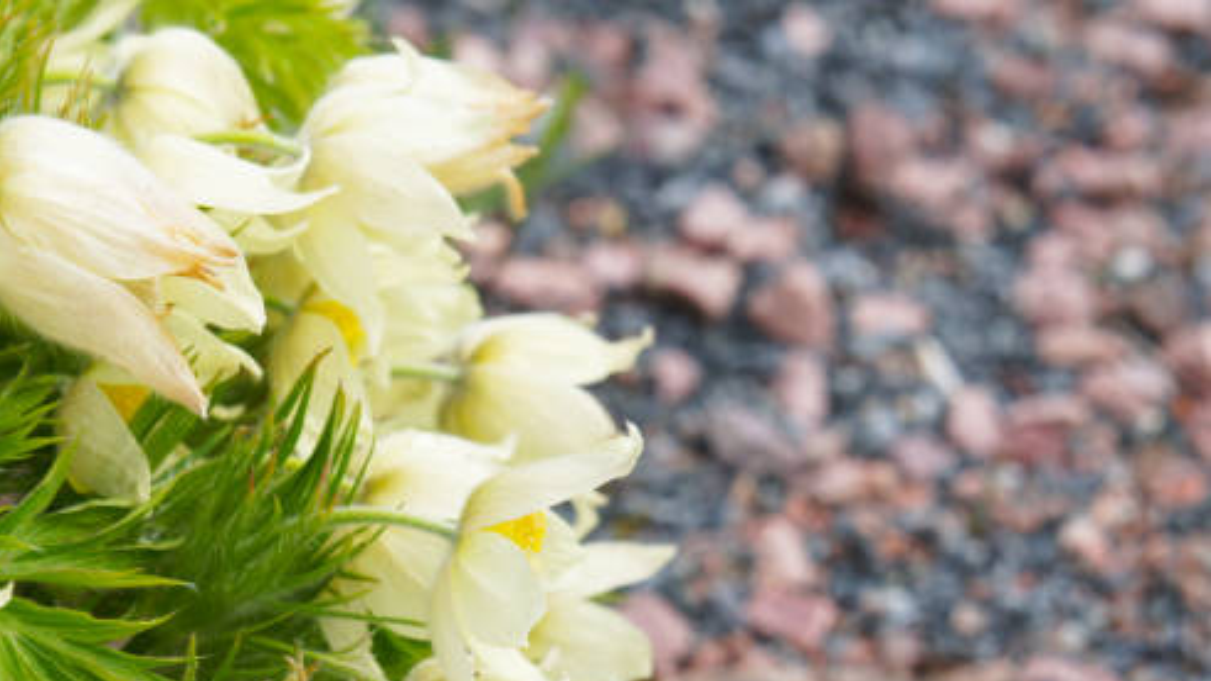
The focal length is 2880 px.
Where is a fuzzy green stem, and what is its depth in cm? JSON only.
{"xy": [346, 669], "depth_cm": 40.9}
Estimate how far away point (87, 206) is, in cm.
36.8
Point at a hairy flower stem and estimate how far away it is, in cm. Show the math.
Pixel: (388, 519)
Edge pixels: (326, 514), (455, 529)
Span in the image = sqrt((455 - 326)**2 + (529 - 514)**2) = 130 px
Actual span ~ 1.8 cm
Depth = focal length * actual span / span in the image = 2880 * 1.8 / 130 = 39.9 cm
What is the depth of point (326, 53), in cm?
51.7
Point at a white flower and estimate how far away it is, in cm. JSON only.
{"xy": [109, 257], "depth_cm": 36.8}
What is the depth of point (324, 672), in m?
0.419
